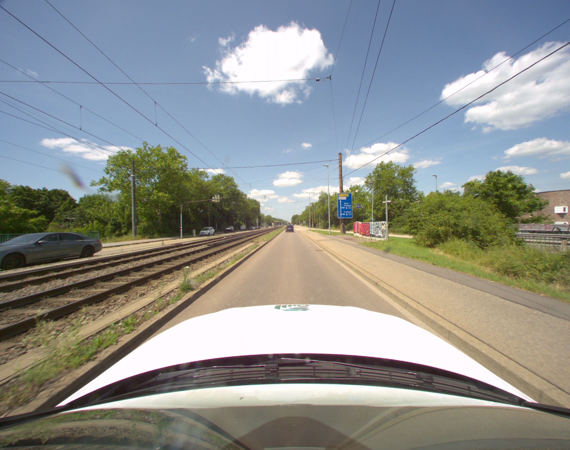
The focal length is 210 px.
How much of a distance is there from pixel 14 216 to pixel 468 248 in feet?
97.9

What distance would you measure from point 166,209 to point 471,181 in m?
43.1

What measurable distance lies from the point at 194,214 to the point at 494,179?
177ft

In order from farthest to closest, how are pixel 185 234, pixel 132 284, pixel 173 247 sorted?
pixel 185 234 > pixel 173 247 > pixel 132 284

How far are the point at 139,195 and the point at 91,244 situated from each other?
975 inches

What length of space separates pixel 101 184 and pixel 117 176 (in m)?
4.22

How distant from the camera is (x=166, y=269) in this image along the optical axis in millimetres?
7174

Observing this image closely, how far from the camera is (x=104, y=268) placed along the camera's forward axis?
8.31 metres

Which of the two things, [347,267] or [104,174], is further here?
[104,174]

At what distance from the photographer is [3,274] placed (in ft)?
22.9

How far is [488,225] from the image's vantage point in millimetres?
10367

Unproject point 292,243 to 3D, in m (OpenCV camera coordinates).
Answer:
(0.32, 1.62, 17.42)

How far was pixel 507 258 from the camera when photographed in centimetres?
491

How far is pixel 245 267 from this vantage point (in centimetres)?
778

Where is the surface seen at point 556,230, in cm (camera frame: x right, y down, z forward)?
(2429, 61, 1936)

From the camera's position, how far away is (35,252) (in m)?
9.44

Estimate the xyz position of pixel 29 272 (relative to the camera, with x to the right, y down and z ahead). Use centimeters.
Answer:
(-886, 163, 727)

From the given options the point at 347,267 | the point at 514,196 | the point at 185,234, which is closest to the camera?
the point at 347,267

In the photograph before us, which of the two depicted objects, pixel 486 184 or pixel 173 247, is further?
pixel 486 184

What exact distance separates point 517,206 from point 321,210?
176 ft

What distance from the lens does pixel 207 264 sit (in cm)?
769

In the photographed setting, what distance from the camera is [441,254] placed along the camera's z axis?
8.80 metres

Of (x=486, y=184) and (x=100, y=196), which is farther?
(x=100, y=196)
